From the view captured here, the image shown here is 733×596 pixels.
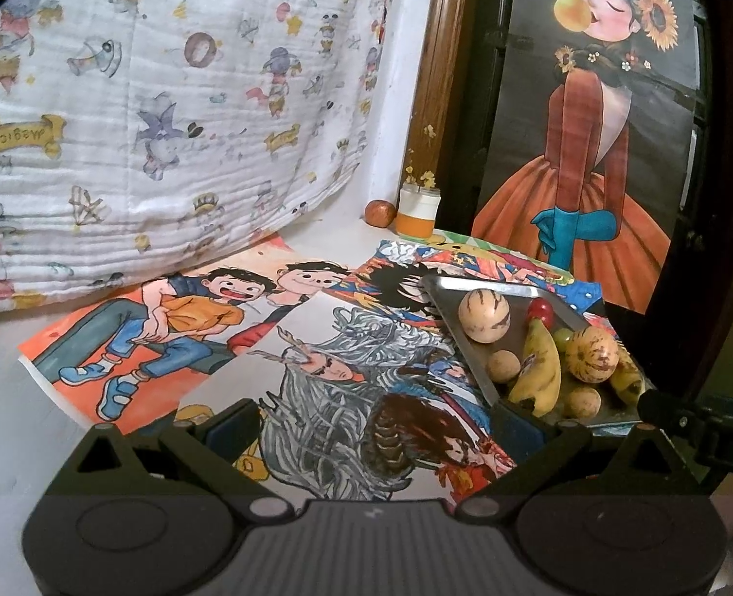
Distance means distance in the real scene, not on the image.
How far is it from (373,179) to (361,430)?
71.7 cm

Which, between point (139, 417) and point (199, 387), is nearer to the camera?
point (139, 417)

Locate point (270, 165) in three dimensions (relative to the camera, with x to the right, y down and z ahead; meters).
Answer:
(-0.115, -0.159, 0.400)

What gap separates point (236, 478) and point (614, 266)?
3.570 ft

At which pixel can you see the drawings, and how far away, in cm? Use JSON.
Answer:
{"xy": [323, 367], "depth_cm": 25.8}

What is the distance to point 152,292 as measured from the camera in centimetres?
30.1

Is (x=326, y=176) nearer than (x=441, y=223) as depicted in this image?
Yes

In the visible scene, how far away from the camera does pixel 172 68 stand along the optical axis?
223 mm

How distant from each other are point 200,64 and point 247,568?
34.6 cm

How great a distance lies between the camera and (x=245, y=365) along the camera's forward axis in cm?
23.9

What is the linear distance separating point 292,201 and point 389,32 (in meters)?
0.51

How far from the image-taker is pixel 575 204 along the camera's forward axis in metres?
0.85

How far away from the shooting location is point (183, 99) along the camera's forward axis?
248mm

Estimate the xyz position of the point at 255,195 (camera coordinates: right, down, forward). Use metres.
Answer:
(-0.129, -0.119, 0.395)

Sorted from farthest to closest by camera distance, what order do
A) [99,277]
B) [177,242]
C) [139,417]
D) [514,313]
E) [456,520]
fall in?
[514,313], [177,242], [99,277], [139,417], [456,520]

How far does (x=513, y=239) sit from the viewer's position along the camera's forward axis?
37.43 inches

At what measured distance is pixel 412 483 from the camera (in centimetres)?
15.5

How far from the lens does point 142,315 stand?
268 millimetres
